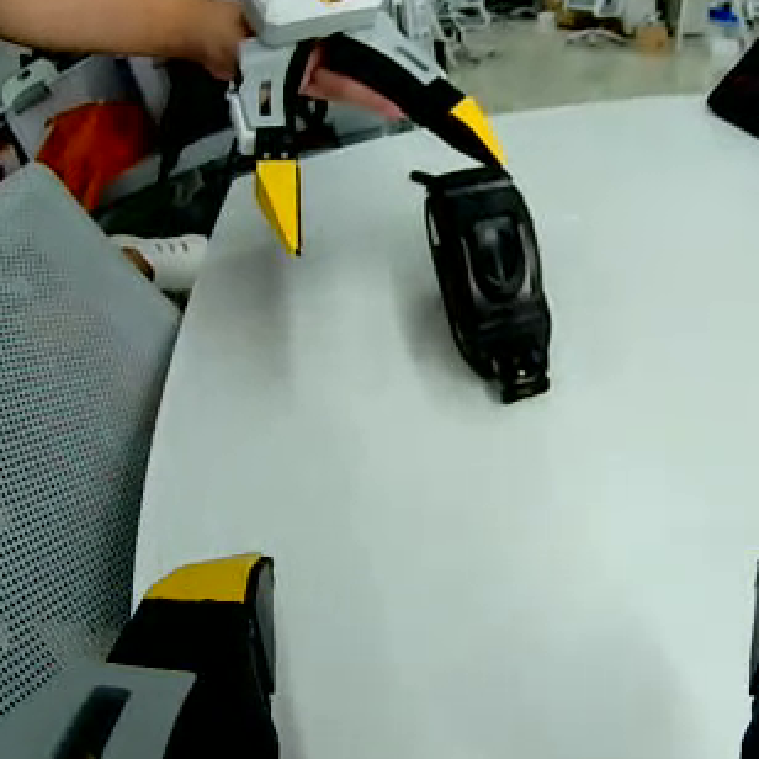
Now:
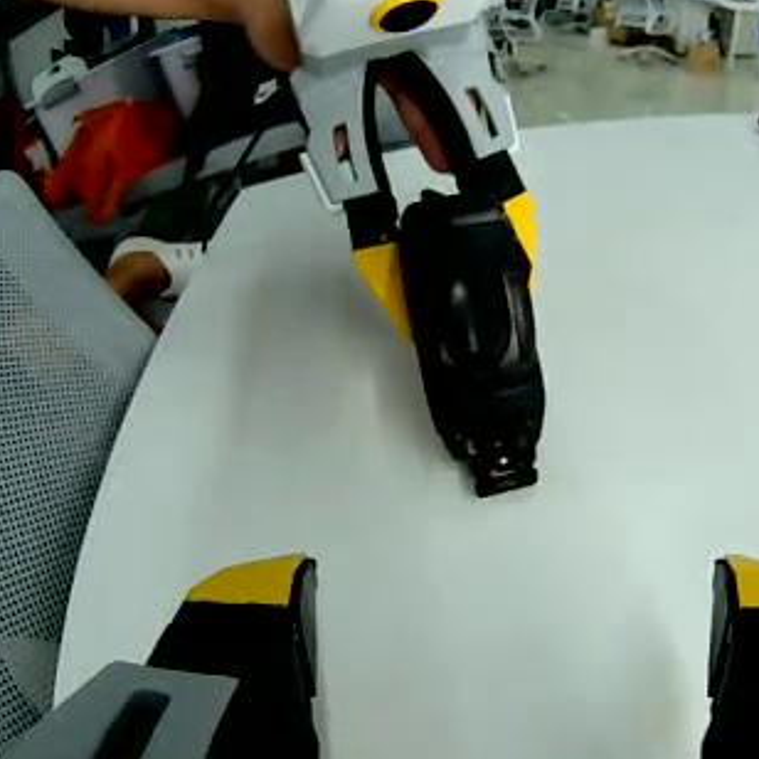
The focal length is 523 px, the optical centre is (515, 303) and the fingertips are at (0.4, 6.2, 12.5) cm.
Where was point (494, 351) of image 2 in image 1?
[512, 285]
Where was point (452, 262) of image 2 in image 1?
[474, 220]
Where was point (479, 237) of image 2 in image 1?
[493, 199]
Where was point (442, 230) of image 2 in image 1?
[464, 196]
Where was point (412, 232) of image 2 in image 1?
[441, 198]
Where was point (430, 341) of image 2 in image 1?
[458, 285]
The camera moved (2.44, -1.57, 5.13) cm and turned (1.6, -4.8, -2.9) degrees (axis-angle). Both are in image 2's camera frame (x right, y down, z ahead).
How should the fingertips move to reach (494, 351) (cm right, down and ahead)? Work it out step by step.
Same point in image 1: (512, 285)
Lens distortion: small
Without the rotation = (512, 285) rotated by (-1.6, 4.8, 2.9) degrees = (556, 301)
Shift in x = 556 - 494 = 62 px
Pixels from centre = 556 - 515 = 41 px
Depth = (focal length * move right - pixels from centre * move ahead) / shift = (523 * 2.44 - 41 * 5.13) / 62 = (1276.12 - 210.33) / 62 = 1065.79 / 62 = 17.2 cm
Right of the camera = (x - centre x) * depth / focal length = (494 - 515) * 17.2 / 523 = -0.7 cm
Down from the camera = (y - centre y) * depth / focal length = (351 - 303) * 17.2 / 523 = 1.6 cm
From the fingertips = (right, down, depth) - fingertips = (-0.7, 1.6, 17.2) - (0.4, 6.2, 12.5) = (-1.1, -4.6, 4.7) cm
Between the fingers? no
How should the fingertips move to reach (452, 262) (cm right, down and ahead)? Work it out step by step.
Same point in image 1: (474, 220)
Lens distortion: small
Without the rotation = (474, 220) rotated by (-1.6, 4.8, 2.9) degrees = (522, 234)
Shift in x = 522 - 452 = 70 px
Pixels from centre = 522 - 515 = 7 px
Depth = (focal length * move right - pixels from centre * move ahead) / shift = (523 * 2.44 - 7 * 5.13) / 70 = (1276.12 - 35.91) / 70 = 1240.21 / 70 = 17.7 cm
Right of the camera = (x - centre x) * depth / focal length = (452 - 515) * 17.7 / 523 = -2.1 cm
Down from the camera = (y - centre y) * depth / focal length = (262 - 303) * 17.7 / 523 = -1.4 cm
From the fingertips = (right, down, depth) - fingertips = (-2.1, -1.4, 17.7) - (0.4, 6.2, 12.5) = (-2.5, -7.6, 5.2) cm
Between the fingers? no
